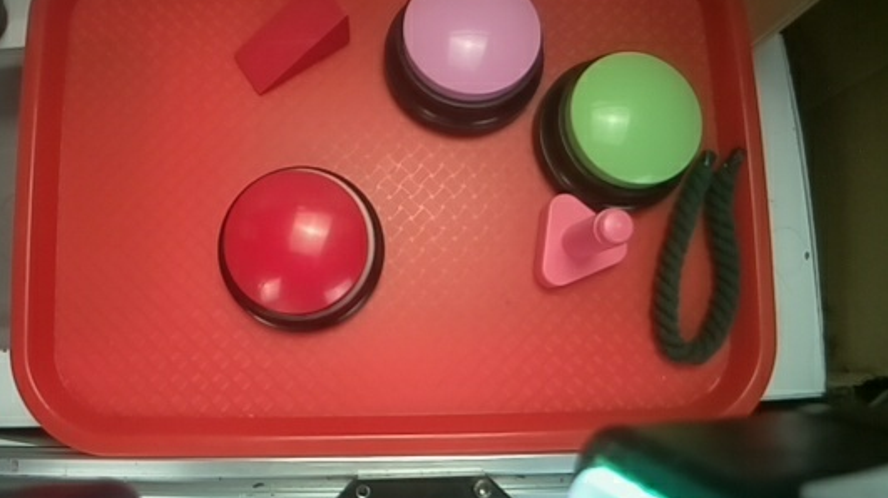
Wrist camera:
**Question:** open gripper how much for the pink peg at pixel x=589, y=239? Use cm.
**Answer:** That'd be about 4.4 cm.

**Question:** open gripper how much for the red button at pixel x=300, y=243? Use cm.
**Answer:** That'd be about 7.4 cm.

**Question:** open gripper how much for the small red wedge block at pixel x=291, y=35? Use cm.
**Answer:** That'd be about 3.3 cm.

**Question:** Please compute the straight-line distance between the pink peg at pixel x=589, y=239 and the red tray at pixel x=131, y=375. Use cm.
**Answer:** It's about 24.9 cm.

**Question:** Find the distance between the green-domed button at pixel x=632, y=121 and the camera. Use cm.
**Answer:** Approximately 27.0 cm.

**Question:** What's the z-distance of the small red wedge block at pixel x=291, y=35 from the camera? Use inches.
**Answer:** Estimated at 11.5 in.

